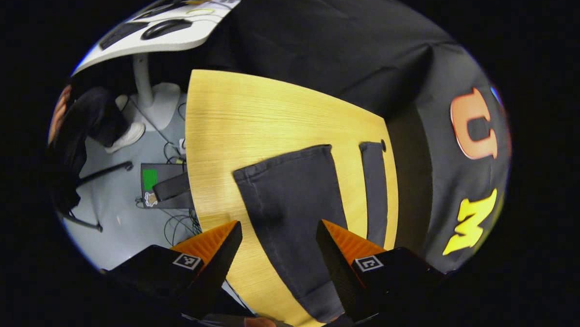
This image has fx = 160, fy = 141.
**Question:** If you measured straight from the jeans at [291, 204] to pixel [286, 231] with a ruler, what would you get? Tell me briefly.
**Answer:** Close to 44 mm.

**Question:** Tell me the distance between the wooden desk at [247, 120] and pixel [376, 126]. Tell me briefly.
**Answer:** The distance is about 489 mm.

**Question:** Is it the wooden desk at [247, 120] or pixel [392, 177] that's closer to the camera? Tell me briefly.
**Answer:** The wooden desk at [247, 120].

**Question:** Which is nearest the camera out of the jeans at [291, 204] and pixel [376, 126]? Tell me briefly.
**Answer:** The jeans at [291, 204] are closer to the camera.

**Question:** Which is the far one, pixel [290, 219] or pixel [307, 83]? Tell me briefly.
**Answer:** pixel [307, 83]

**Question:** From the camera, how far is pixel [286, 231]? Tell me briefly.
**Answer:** Approximately 191 mm.

